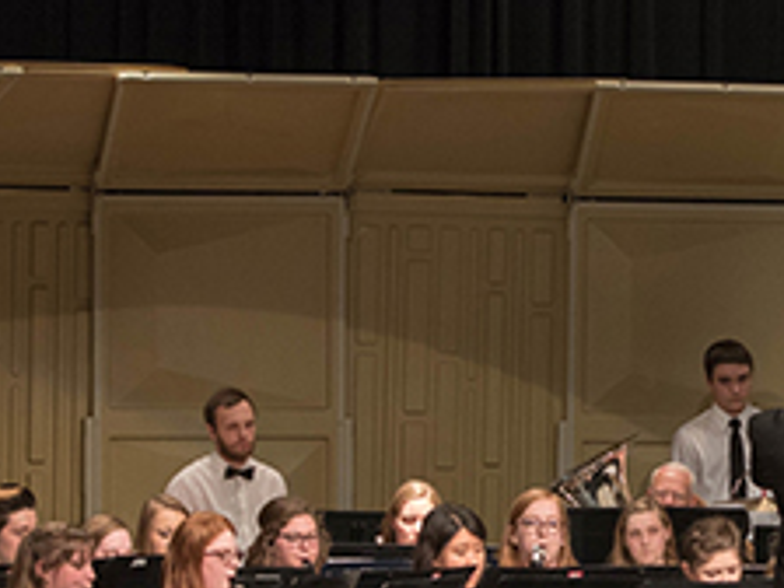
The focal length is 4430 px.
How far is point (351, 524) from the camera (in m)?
16.500
